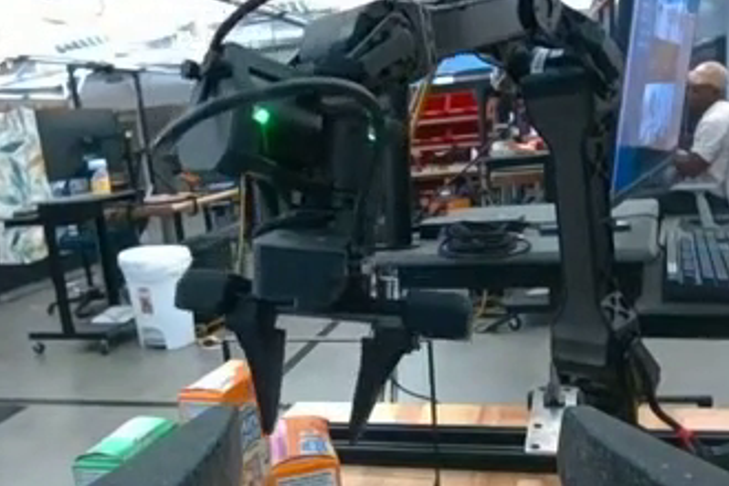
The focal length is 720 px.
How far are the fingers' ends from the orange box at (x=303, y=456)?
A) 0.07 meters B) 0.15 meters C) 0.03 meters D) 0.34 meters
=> D) 0.34 meters
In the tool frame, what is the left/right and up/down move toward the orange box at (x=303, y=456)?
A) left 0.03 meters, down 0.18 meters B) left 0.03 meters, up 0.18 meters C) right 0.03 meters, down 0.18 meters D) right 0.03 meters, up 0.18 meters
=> A) left 0.03 meters, down 0.18 meters
